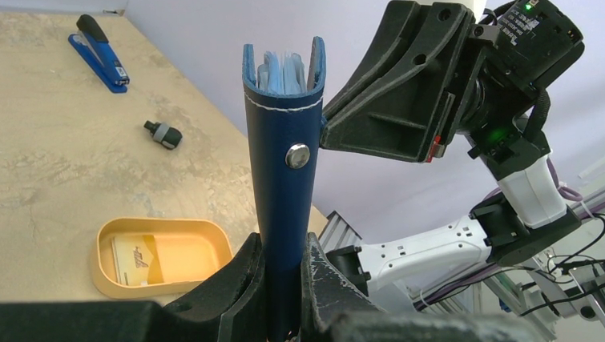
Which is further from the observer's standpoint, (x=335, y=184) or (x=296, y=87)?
(x=335, y=184)

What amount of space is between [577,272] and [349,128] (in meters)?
0.62

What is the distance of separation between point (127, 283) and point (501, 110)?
0.47 metres

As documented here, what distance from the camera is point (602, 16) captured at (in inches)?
23.61

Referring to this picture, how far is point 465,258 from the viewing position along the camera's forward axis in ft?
1.67

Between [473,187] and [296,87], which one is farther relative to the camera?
[473,187]

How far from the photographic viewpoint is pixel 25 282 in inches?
14.96

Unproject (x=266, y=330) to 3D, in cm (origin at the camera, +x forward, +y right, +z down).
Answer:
(10.7, -1.1, 5.0)

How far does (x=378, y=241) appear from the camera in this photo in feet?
2.79

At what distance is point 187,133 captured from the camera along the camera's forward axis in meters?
0.72

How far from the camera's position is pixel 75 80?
61.7 centimetres

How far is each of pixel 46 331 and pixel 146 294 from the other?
1.545 feet

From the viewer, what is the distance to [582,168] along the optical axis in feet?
2.28

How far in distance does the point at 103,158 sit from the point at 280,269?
0.54m

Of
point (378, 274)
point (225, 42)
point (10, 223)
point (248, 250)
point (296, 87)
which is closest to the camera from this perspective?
point (296, 87)

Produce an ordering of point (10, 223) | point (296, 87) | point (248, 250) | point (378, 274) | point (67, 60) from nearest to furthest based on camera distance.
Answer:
point (296, 87), point (248, 250), point (10, 223), point (378, 274), point (67, 60)

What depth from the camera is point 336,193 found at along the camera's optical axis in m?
0.85

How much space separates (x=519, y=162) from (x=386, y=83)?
0.20 m

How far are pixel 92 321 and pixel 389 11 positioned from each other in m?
0.25

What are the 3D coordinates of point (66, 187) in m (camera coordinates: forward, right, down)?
(0.479, -0.330, 0.023)

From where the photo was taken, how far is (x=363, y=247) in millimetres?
542

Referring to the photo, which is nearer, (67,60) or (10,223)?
(10,223)

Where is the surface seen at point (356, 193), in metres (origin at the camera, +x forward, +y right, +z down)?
(0.829, 0.129, 0.054)
